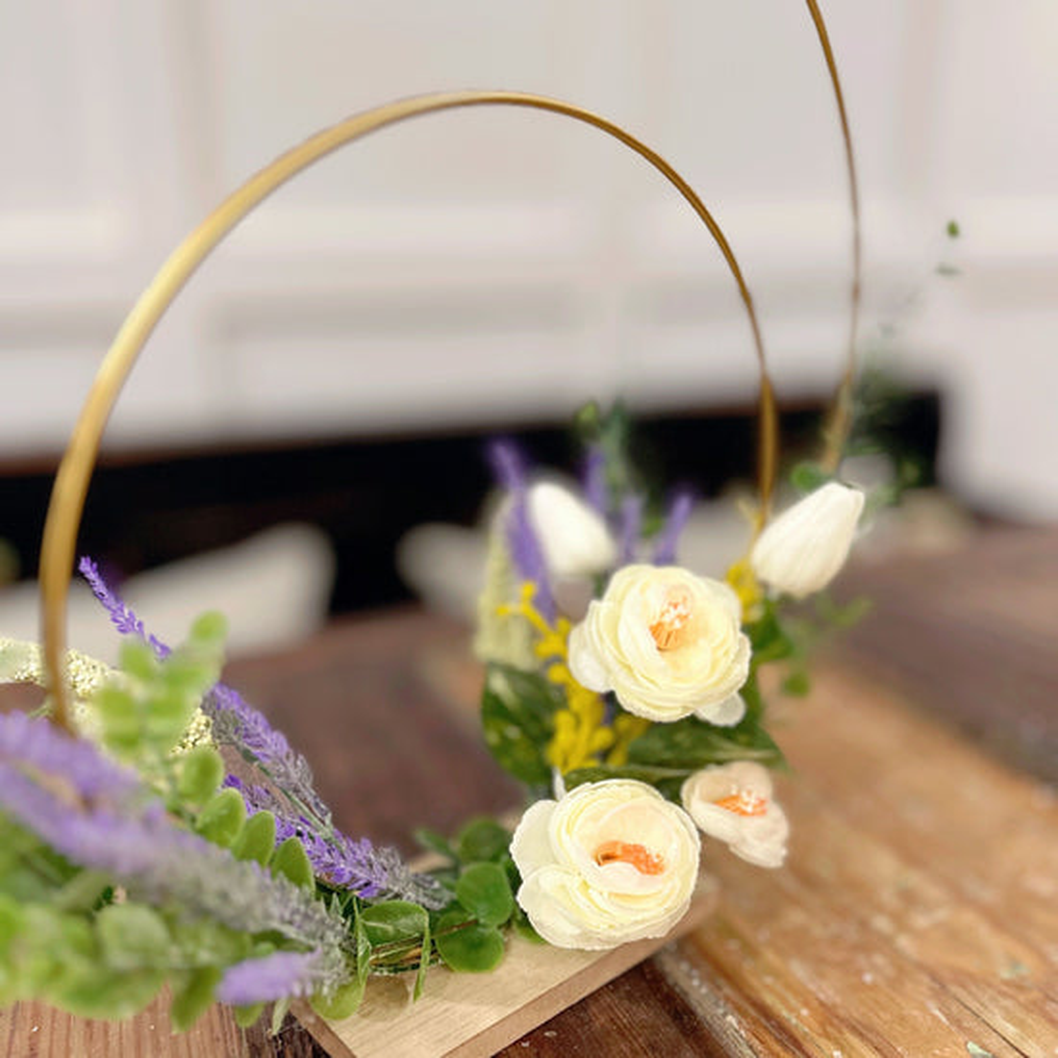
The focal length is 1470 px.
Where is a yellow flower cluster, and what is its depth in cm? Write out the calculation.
Position in the image: (579, 701)
Endpoints: (522, 585), (606, 762)
Span in the image = √((606 - 522)² + (762 - 585)²) = 196 px
Physical span ≈ 7.1 cm
Depth = focal length · physical span / span in the image = 1470 · 7.1 / 196 = 53.2 cm
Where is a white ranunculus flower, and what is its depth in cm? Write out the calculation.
Position in the image: (604, 864)
Endpoints: (522, 883), (699, 845)
Span in the image = √((699 - 522)² + (883 - 845)²) = 181 px
Physical span ≈ 5.8 cm
Depth = focal length · physical span / span in the image = 1470 · 5.8 / 181 = 47.1 cm
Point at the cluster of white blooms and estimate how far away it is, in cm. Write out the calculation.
Position in the image: (662, 680)
Endpoints: (589, 945), (816, 491)
Span in the image = √((816 - 589)² + (945 - 491)²) = 508 px
Physical span ≈ 16.5 cm
Depth = focal length · physical span / span in the image = 1470 · 16.5 / 508 = 47.7 cm
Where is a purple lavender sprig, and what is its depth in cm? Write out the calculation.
Position in the image: (287, 778)
Endpoints: (79, 566), (426, 905)
Span in the image = √((426 - 79)² + (905 - 566)²) = 485 px
Physical span ≈ 15.4 cm
Depth = focal length · physical span / span in the image = 1470 · 15.4 / 485 = 46.7 cm
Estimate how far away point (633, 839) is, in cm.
47.4
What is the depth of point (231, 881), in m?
0.41
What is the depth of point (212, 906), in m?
0.40
